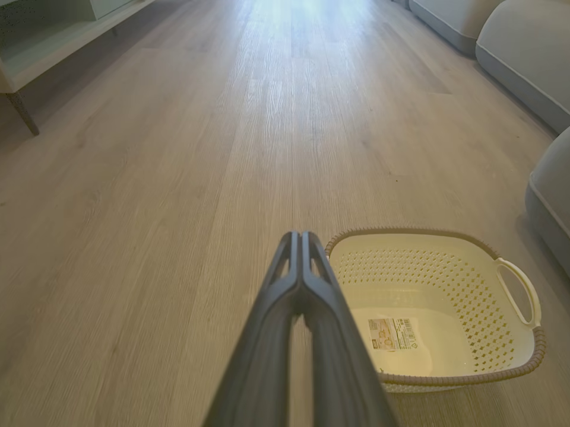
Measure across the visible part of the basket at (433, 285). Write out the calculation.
True size ≈ 24.1 cm
Endpoints: (425, 229), (450, 387)
Apparent size = √((450 − 425)² + (387 − 229)²) = 160 px
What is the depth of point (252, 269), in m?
0.611
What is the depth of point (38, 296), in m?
0.538
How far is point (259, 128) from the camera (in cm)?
99.8
